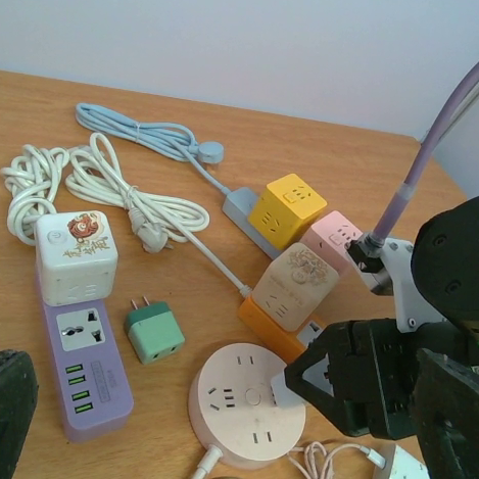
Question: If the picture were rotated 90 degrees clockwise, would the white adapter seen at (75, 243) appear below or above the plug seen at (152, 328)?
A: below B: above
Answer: B

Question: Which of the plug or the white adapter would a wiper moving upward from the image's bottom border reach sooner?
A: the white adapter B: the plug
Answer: B

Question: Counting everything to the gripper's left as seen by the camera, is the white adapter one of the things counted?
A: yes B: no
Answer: A

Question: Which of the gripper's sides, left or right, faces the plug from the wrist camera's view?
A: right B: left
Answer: B

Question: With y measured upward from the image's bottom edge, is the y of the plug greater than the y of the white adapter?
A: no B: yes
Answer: A

